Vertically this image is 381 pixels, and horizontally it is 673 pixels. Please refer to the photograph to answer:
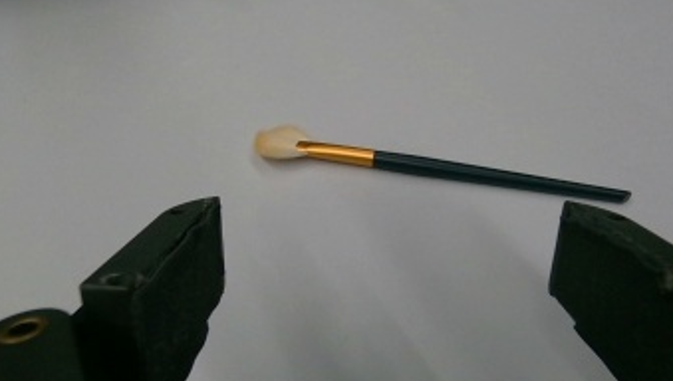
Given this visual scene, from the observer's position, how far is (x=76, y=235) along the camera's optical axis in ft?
0.58

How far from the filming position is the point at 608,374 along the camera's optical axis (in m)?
0.13

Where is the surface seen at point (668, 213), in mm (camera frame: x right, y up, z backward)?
(135, -9, -171)

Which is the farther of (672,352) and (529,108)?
(529,108)

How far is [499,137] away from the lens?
0.20 metres

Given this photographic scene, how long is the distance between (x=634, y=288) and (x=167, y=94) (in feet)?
0.74

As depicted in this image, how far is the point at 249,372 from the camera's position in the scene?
0.14 meters

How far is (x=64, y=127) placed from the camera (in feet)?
0.72

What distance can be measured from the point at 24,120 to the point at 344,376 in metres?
0.21

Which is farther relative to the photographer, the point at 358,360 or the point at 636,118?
the point at 636,118

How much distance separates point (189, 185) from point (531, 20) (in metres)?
0.23

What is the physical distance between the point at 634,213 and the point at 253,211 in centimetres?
15.6

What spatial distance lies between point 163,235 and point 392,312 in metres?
0.09

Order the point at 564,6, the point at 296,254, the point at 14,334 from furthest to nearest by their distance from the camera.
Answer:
the point at 564,6, the point at 296,254, the point at 14,334

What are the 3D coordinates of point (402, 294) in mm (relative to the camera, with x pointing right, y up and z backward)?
(23, -37, -153)

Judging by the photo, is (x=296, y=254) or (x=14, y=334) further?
(x=296, y=254)

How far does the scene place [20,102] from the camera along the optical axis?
235 millimetres

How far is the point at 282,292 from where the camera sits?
0.15m

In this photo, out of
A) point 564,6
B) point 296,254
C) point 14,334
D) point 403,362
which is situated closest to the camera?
point 14,334

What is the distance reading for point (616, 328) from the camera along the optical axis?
0.08 metres

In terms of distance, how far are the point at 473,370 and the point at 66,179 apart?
18.7cm

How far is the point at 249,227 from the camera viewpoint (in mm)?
175

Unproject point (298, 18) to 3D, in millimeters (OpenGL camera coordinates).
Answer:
(-24, 111, -278)
